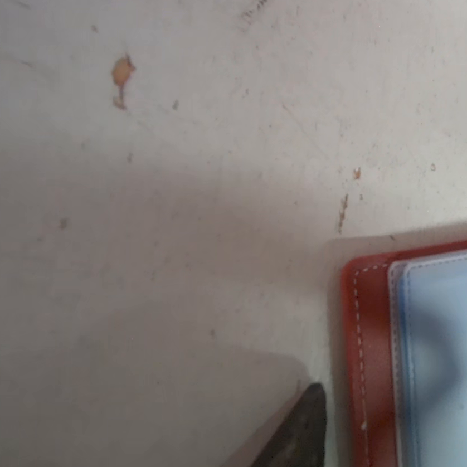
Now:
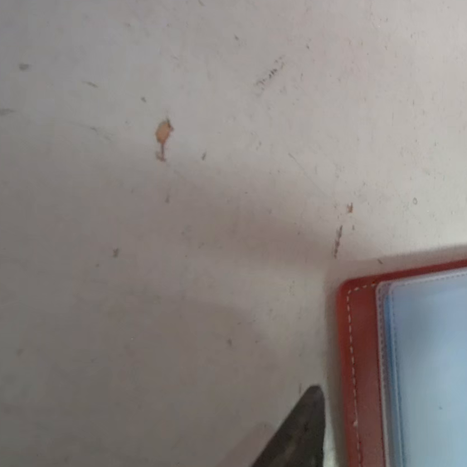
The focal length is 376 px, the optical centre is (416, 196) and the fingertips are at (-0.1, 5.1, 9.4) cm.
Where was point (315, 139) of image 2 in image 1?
[314, 89]
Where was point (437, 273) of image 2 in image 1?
[459, 253]
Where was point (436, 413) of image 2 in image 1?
[455, 412]
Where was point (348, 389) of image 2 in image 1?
[355, 386]
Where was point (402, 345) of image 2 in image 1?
[417, 335]
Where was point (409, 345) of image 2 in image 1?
[426, 335]
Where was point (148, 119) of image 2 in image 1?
[101, 54]
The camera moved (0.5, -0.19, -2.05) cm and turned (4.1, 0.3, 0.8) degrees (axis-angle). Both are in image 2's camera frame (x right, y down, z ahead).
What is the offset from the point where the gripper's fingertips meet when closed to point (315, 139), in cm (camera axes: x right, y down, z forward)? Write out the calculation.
Match in image 1: (314, 89)
Lens distortion: small
Corrected for the turn = (314, 89) rotated by (-4.1, -0.3, -0.8) degrees = (312, 119)
Shift in y = 119 - 139 = -20 px
Pixels from centre = 119 - 196 = -77 px
Depth = (focal length · move down - pixels from centre · move ahead) / shift = (376 · (-0.19) - (-77) · (-2.05)) / (-20) = (-71.44 - 157.85) / (-20) = -229.29 / (-20) = 11.5 cm
Right of the camera = (x - centre x) · depth / focal length = (315 - 416) · 11.5 / 376 = -3.1 cm
Down from the camera = (y - centre y) · depth / focal length = (139 - 196) · 11.5 / 376 = -1.7 cm
Offset = (right, down, depth) - fingertips = (-3.1, -1.7, 11.5) - (-0.1, 5.1, 9.4) = (-3.0, -6.8, 2.1) cm
Between the fingers? no
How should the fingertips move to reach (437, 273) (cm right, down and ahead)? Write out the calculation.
Match in image 1: (459, 253)
Lens distortion: small
Corrected for the turn = (459, 253) rotated by (-4.1, -0.3, -0.8) degrees = (459, 280)
Shift in x = 459 - 437 = 22 px
Pixels from centre = 459 - 416 = 43 px
Depth = (focal length · move right - pixels from centre · move ahead) / shift = (376 · 0.5 - 43 · (-2.05)) / 22 = (188 - (-88.15)) / 22 = 276.15 / 22 = 12.6 cm
Right of the camera ≈ 0.7 cm
Down from the camera ≈ 2.4 cm
Offset = (right, down, depth) - fingertips = (0.7, 2.4, 12.6) - (-0.1, 5.1, 9.4) = (0.8, -2.7, 3.2) cm
Between the fingers? no
